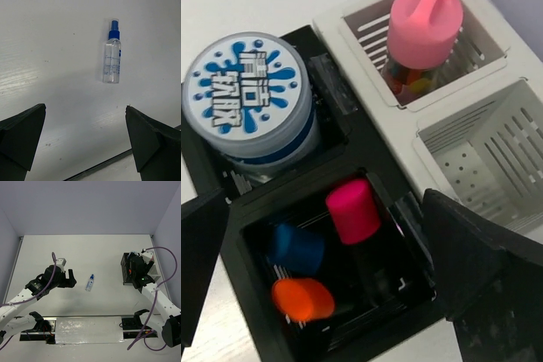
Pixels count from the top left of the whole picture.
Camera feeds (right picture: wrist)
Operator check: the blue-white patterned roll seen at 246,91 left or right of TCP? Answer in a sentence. For alignment with the blue-white patterned roll seen at 246,91, the direction of travel is left.
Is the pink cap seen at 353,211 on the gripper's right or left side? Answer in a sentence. Compared with the jaws, the pink cap seen at 353,211 is off to the right.
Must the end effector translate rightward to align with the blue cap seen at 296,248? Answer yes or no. no
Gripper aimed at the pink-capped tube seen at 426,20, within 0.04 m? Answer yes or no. no
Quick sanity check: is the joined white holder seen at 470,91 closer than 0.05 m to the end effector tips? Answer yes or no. no
